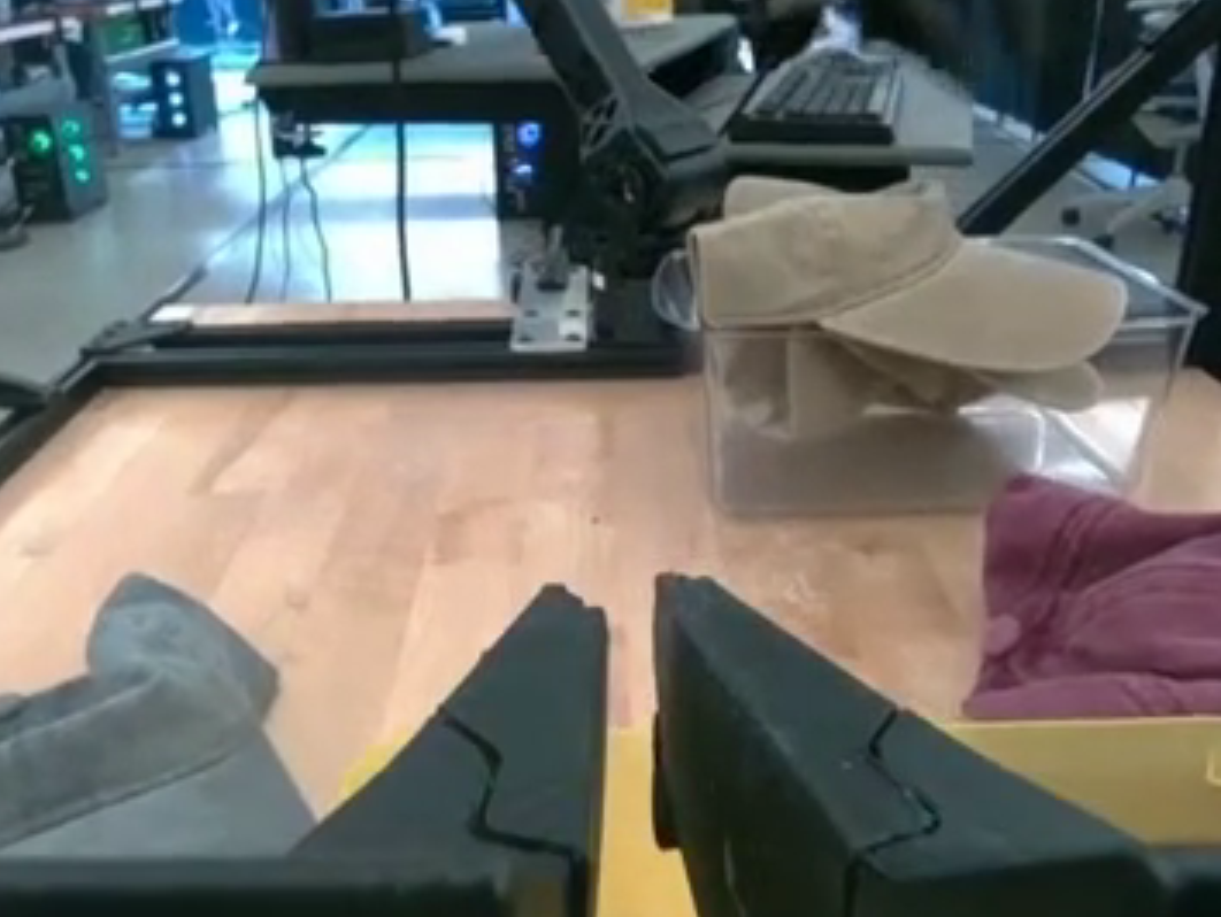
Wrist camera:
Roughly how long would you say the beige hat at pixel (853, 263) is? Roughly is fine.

about 19 centimetres

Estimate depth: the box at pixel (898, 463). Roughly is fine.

about 55 centimetres

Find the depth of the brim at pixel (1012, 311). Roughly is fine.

about 50 centimetres

